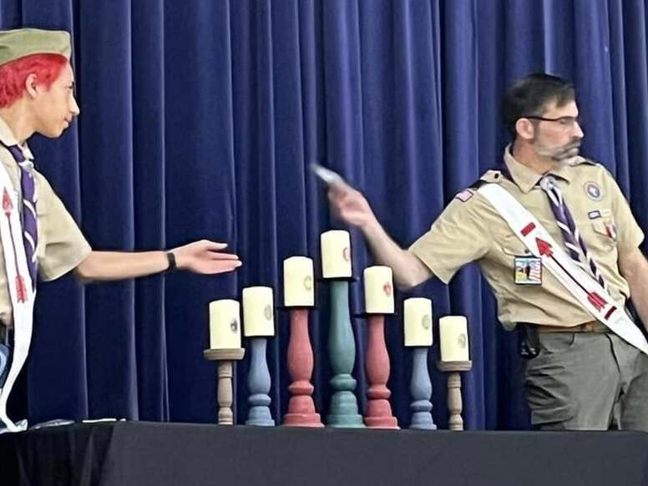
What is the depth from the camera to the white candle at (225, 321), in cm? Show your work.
Edges: (225, 299), (224, 350)
Actual size parallel to the image plane ≈ 10.3 cm
Size in pixels = sqrt((225 - 224)^2 + (350 - 299)^2) = 51 px
Focal length ≈ 2090 px
Distance from the camera = focal length * actual size / size in pixels = 2090 * 10.3 / 51 = 422.1 cm
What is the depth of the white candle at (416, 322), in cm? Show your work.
Edges: (418, 297), (418, 347)
Actual size parallel to the image plane ≈ 11.2 cm
Size in pixels = 347 - 297 = 50 px
Distance from the camera = focal length * actual size / size in pixels = 2090 * 11.2 / 50 = 468.2 cm
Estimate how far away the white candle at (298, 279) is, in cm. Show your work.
Edges: (297, 255), (298, 307)
Actual size parallel to the image plane ≈ 10.9 cm
Size in pixels = sqrt((298 - 297)^2 + (307 - 255)^2) = 52 px
Distance from the camera = focal length * actual size / size in pixels = 2090 * 10.9 / 52 = 438.1 cm
